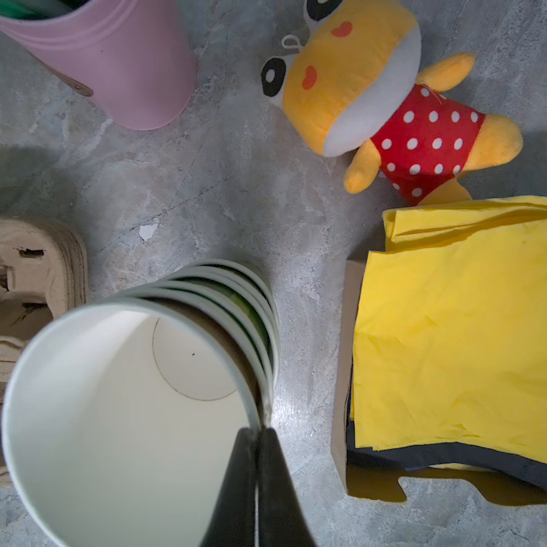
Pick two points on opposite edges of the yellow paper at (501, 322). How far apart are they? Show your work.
Physical size ≈ 22.3 cm
Edges: (488, 447), (515, 198)
Apparent size = √((515 - 488)² + (447 - 198)²) = 250 px
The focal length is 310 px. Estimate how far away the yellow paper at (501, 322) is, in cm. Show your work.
Depth = focal length · physical size / apparent size = 310 · 22.3 / 250 = 27.7 cm
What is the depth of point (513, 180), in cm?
31.9
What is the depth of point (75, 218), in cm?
31.2
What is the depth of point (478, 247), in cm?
23.9
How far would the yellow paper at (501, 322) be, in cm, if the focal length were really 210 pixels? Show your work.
Depth = focal length · physical size / apparent size = 210 · 22.3 / 250 = 18.7 cm
